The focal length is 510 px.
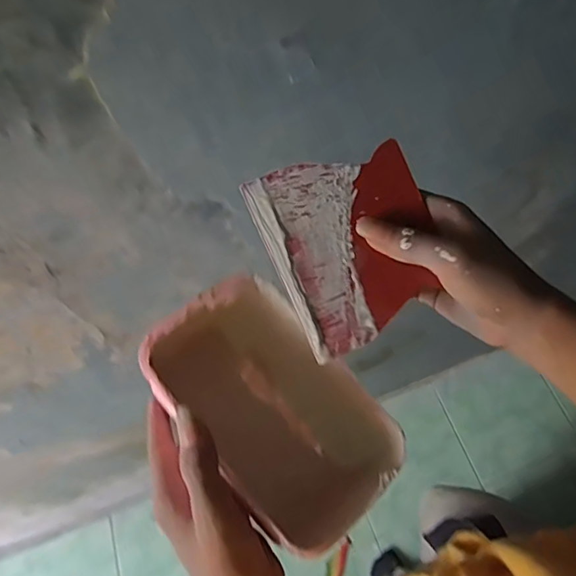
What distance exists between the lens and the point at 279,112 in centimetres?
43.9

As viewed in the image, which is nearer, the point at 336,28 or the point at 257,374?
the point at 336,28

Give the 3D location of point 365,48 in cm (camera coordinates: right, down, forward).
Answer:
(6.5, -19.8, 40.5)

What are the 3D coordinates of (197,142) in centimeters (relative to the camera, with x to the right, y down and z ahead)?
(-7.4, -12.5, 44.3)

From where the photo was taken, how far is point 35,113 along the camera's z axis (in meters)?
0.375

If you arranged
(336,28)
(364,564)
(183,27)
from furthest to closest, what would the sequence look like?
(364,564)
(336,28)
(183,27)

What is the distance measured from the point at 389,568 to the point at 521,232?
89.4cm

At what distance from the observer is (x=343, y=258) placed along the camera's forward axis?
336 mm

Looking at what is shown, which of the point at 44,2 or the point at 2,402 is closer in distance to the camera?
the point at 44,2

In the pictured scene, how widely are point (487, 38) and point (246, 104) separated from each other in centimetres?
22.7

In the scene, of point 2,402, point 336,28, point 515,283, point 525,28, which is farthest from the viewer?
point 2,402

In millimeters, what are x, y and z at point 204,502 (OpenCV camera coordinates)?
(-47, 126, 321)

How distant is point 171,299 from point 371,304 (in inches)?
14.35

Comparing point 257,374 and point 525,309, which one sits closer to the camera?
point 525,309

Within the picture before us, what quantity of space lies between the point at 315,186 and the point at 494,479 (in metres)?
1.223

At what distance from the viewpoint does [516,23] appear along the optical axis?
0.427 meters

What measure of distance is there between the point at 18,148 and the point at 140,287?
238 mm

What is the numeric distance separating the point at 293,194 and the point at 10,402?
1.903 ft

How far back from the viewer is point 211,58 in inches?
14.72

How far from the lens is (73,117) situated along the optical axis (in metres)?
0.388

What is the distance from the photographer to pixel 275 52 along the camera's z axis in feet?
1.258

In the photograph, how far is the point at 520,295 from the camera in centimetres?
30.7

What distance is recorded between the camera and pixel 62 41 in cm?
33.5
